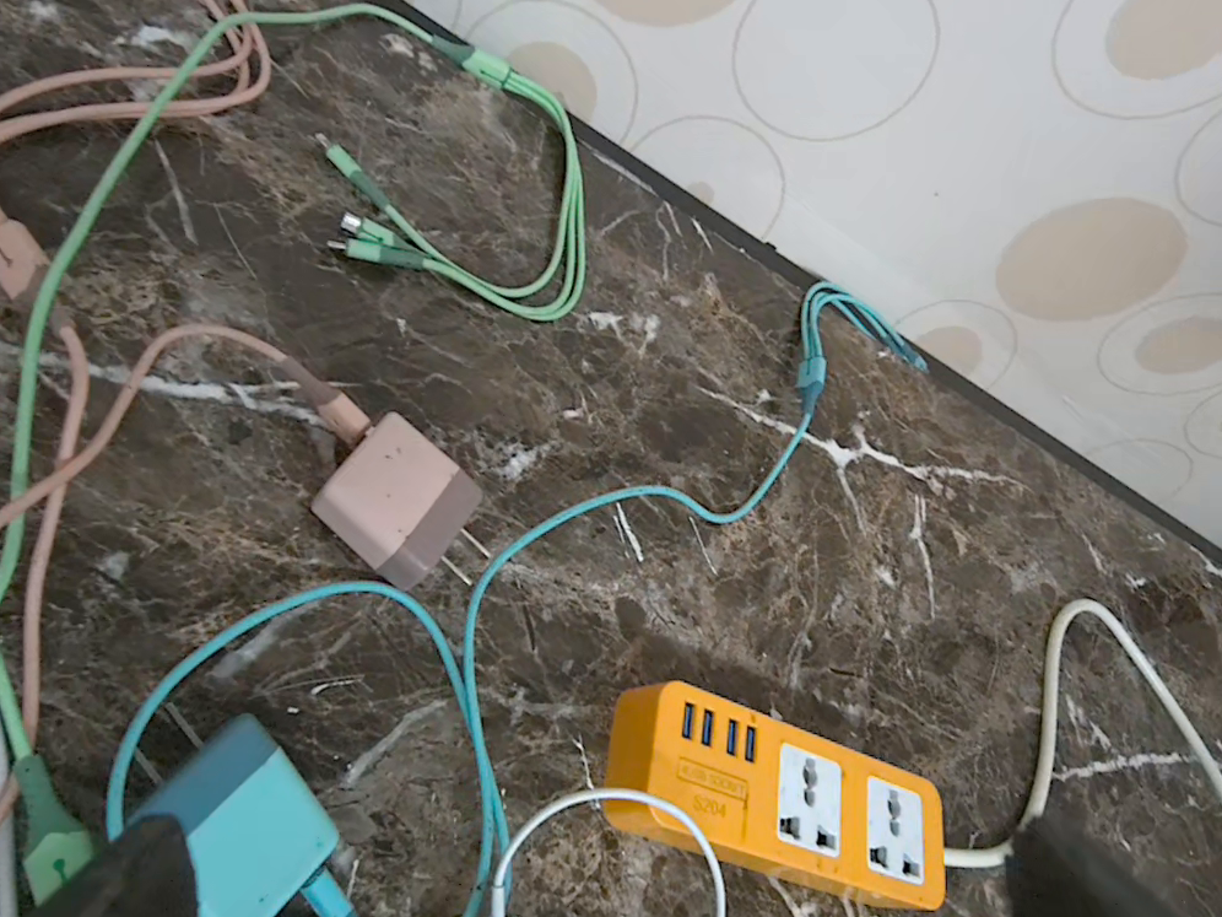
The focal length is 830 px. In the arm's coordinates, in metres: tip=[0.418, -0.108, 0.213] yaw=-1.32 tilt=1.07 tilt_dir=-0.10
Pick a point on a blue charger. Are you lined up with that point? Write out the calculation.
Blue charger: at (263, 840)
Spot straight below the gripper: (238, 881)
Error right in the image: about 0.005 m
Error up in the image: about 0.009 m
Image right, in the arm's axes = (cos(yaw), sin(yaw)) = (cos(-1.32), sin(-1.32)) = (0.248, -0.969)
Image up, in the arm's axes = (-sin(yaw), cos(yaw)) = (0.969, 0.248)
Move = error right * image right + error up * image up = 0.005 * (0.248, -0.969) + 0.009 * (0.969, 0.248) = (0.010, -0.003) m
Goal = tip + move = (0.418, -0.108) + (0.010, -0.003) = (0.428, -0.111) m
Length of the move = sqrt(0.010^2 + (-0.003)^2) = 0.010 m
Lined up (within 0.02 m)? 0.010 < 0.02, so yes
